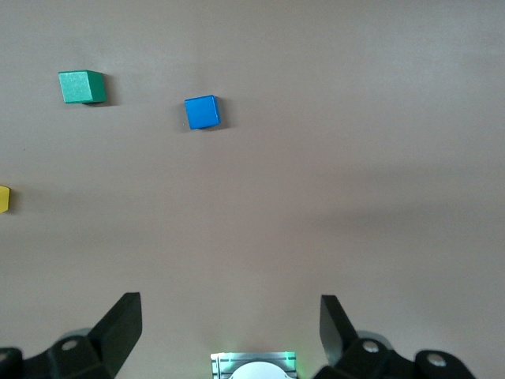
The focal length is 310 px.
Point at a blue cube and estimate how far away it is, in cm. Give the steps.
Location: (202, 112)
Edges: (187, 115), (219, 109)
Span in the image = sqrt((219 - 187)^2 + (115 - 109)^2) = 33 px
Physical span ≈ 5.5 cm
Depth = focal length * physical span / span in the image = 310 * 5.5 / 33 = 51.7 cm
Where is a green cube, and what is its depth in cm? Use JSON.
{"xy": [80, 87], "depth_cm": 49.1}
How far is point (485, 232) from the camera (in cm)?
62.3
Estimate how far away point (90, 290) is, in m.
0.649
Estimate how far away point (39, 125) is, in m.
0.555
